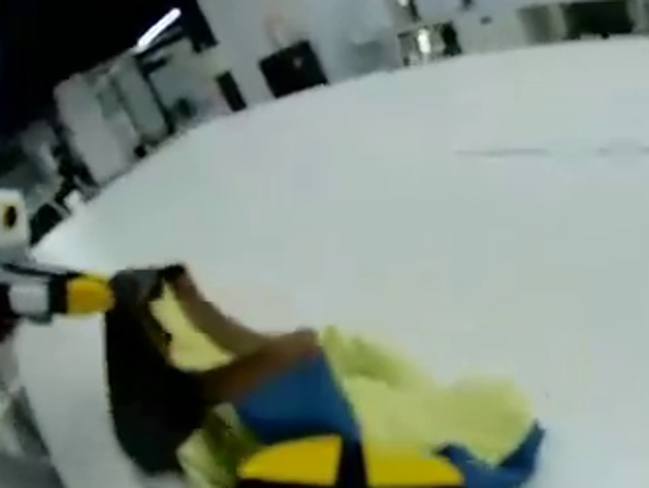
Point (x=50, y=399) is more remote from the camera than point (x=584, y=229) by 10.8 centimetres.
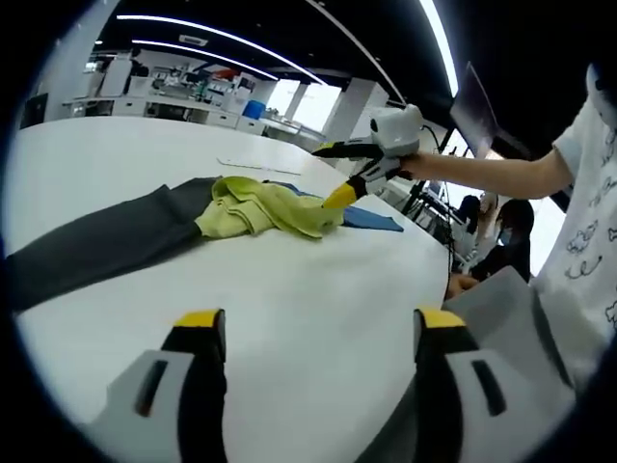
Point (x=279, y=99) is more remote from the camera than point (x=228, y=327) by 577.0 centimetres.
